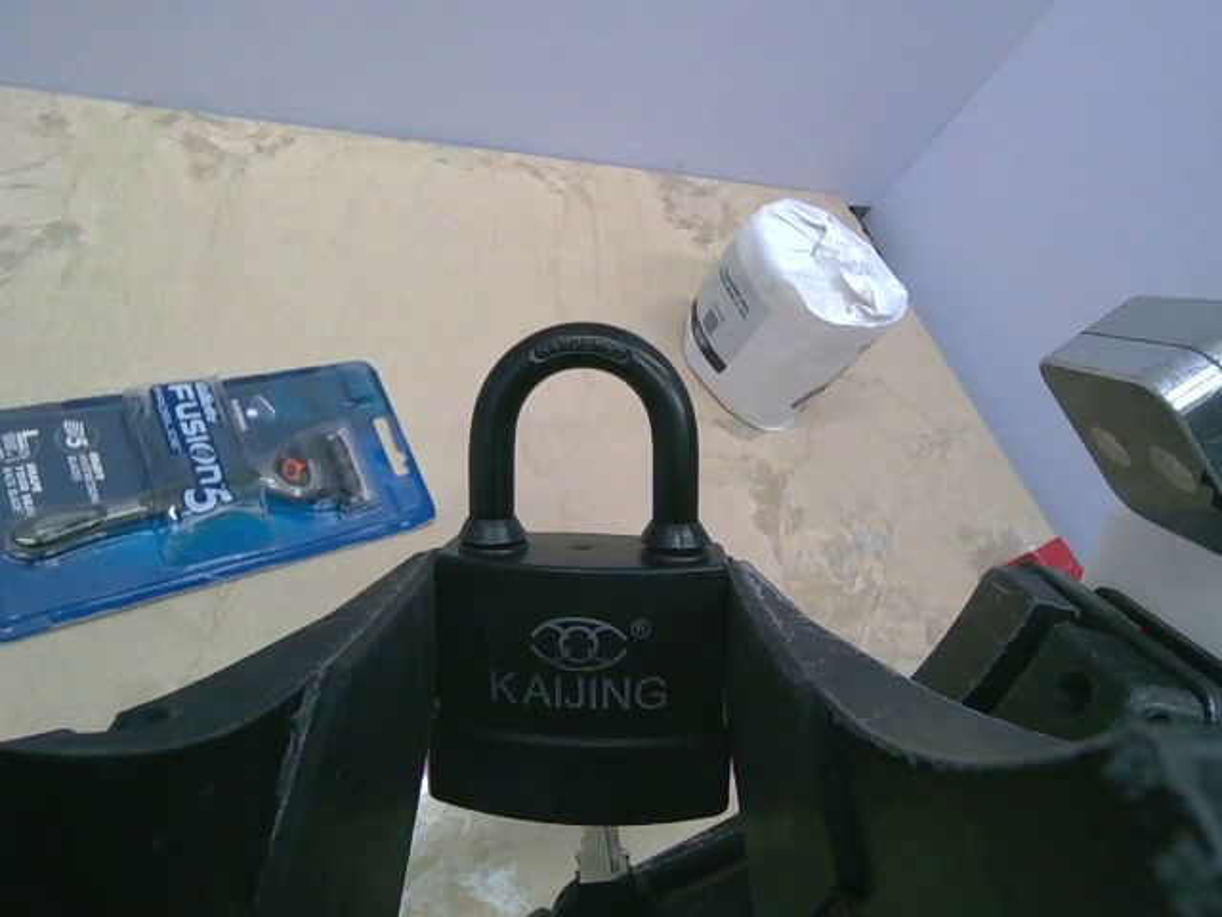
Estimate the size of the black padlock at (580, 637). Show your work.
Real size: about 8.4 cm
Opposite edges: (578, 822), (584, 323)
Size in pixels = sqrt((584 - 578)^2 + (822 - 323)^2) = 499 px
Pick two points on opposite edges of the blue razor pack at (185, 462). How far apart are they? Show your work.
Real size: about 8.9 cm
Opposite edges: (164, 385), (219, 580)
Size in pixels = sqrt((219 - 164)^2 + (580 - 385)^2) = 203 px
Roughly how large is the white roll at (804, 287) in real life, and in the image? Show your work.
Real size: about 14.2 cm
Opposite edges: (704, 383), (860, 235)
Size in pixels = sqrt((860 - 704)^2 + (383 - 235)^2) = 215 px
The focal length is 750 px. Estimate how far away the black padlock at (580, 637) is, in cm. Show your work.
Distance from the camera = focal length * real size / size in pixels = 750 * 8.4 / 499 = 12.6 cm
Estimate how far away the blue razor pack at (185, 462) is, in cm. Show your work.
Distance from the camera = focal length * real size / size in pixels = 750 * 8.9 / 203 = 32.9 cm
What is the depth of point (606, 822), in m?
0.12
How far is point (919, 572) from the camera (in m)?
0.53
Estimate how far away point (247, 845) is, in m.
0.07
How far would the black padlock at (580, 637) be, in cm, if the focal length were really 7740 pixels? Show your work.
Distance from the camera = focal length * real size / size in pixels = 7740 * 8.4 / 499 = 130.3 cm
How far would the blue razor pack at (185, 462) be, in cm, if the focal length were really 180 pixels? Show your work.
Distance from the camera = focal length * real size / size in pixels = 180 * 8.9 / 203 = 7.9 cm
